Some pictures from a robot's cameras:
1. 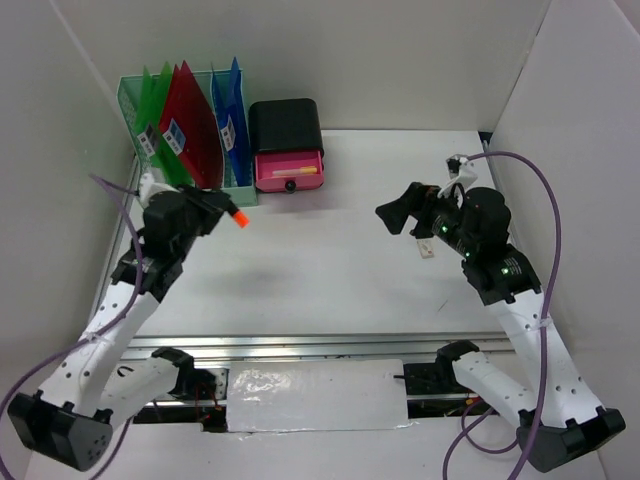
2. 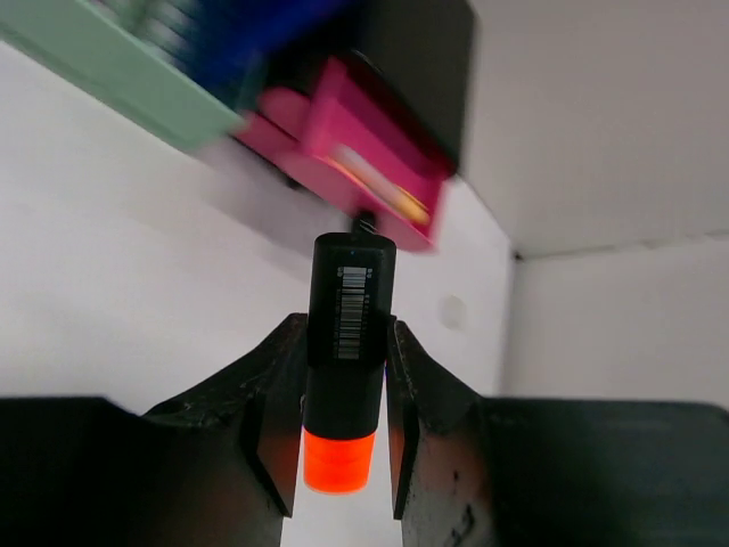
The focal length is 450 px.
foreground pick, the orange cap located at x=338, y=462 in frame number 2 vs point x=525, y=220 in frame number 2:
orange cap located at x=338, y=462 in frame number 2
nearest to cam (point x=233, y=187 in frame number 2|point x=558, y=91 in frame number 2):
point x=233, y=187 in frame number 2
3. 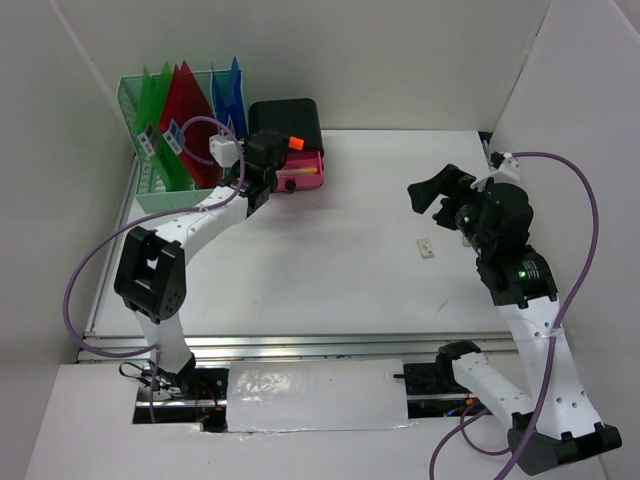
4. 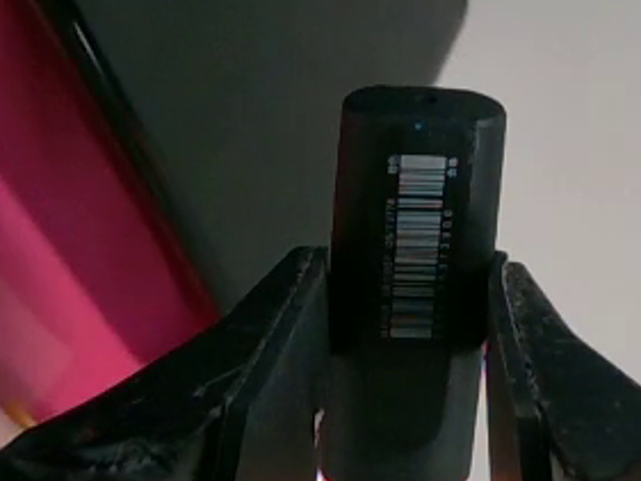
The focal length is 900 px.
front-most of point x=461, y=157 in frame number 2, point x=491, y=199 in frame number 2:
point x=461, y=157 in frame number 2
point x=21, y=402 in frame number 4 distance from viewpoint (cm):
23.8
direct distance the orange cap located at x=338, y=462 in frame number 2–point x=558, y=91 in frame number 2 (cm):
62.1
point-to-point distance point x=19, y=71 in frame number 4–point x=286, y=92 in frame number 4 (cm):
6.9
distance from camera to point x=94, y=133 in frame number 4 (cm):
19.2
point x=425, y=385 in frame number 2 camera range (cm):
8.8
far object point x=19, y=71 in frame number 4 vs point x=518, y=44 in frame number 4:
point x=518, y=44 in frame number 4
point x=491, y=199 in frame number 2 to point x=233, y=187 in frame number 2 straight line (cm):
57.8
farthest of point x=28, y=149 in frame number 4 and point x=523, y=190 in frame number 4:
point x=523, y=190 in frame number 4
